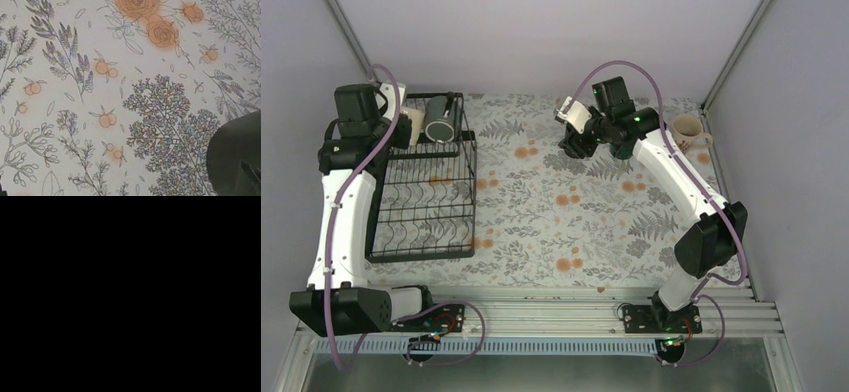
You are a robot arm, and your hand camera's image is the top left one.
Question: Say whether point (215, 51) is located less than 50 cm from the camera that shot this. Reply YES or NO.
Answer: YES

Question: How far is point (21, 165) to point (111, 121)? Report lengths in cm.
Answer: 8.2 cm

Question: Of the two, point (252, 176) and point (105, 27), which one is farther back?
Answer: point (105, 27)

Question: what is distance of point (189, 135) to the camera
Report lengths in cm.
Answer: 37.1 cm

